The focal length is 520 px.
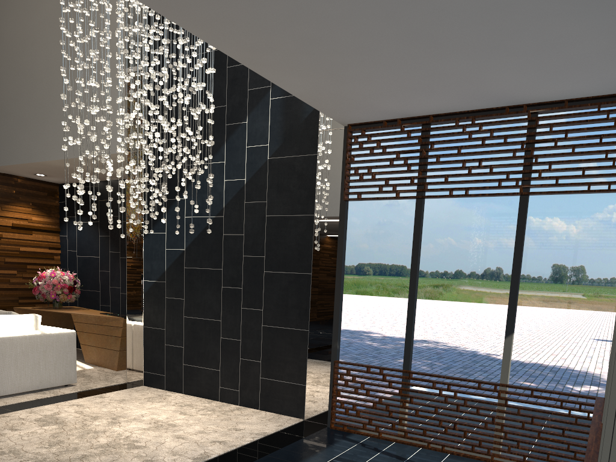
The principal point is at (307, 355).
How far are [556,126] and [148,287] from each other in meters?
4.53

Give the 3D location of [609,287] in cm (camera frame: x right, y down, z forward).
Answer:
(221, -50, 381)

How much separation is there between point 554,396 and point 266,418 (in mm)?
2647

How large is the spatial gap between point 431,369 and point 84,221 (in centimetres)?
671

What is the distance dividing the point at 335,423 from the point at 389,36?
3212mm

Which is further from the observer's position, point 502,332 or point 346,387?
point 346,387

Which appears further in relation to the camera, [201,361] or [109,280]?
[109,280]

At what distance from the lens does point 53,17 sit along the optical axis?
6.57 meters

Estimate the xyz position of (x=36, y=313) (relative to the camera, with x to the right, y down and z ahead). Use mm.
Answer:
(-4406, -691, 8432)

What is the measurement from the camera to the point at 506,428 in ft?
14.0

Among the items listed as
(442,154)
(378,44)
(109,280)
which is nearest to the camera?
(378,44)

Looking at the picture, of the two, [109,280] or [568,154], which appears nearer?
[568,154]

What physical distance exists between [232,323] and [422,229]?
89.5 inches

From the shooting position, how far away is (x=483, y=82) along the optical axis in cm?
350

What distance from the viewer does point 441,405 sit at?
454 cm

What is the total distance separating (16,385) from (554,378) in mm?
5319

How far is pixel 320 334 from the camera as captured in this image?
5088 millimetres

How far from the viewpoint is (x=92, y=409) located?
5271 mm

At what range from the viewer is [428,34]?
286cm

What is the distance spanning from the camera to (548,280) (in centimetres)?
401

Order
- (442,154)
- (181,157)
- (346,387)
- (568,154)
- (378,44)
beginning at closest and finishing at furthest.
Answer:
(378,44), (568,154), (442,154), (346,387), (181,157)

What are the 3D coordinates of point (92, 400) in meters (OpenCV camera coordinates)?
(-2.33, 0.48, 5.62)

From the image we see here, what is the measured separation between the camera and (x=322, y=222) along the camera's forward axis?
495 centimetres
